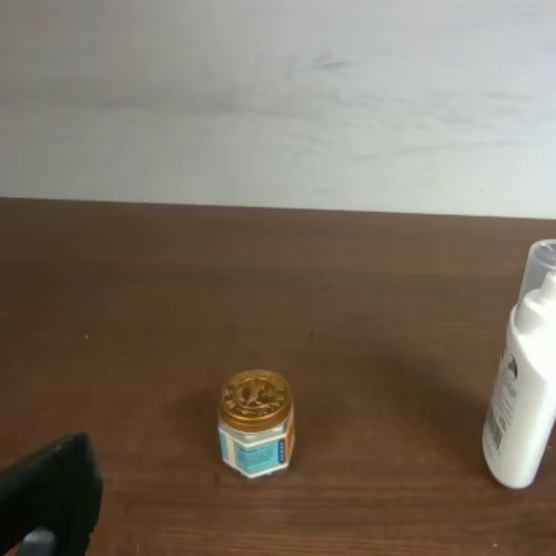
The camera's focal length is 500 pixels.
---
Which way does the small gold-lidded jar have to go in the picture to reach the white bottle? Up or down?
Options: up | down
up
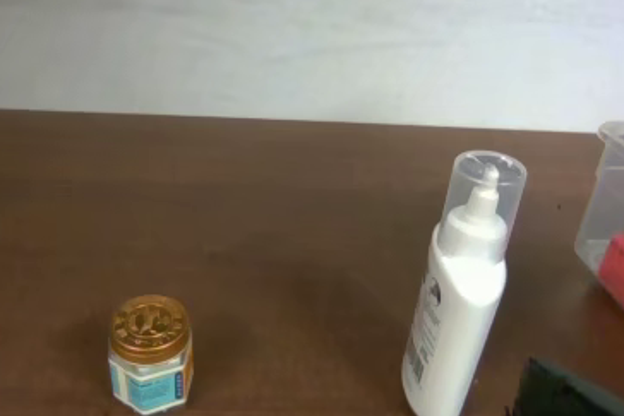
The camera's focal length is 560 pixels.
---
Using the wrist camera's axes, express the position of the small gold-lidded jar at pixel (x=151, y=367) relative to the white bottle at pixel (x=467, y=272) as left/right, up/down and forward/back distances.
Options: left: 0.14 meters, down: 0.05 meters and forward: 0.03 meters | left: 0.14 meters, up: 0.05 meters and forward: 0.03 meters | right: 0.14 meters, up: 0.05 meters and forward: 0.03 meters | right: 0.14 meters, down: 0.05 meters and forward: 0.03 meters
left: 0.14 meters, down: 0.05 meters and forward: 0.03 meters
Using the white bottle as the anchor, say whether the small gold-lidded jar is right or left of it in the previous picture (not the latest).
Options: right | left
left
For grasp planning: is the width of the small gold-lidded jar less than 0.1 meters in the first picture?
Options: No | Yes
Yes
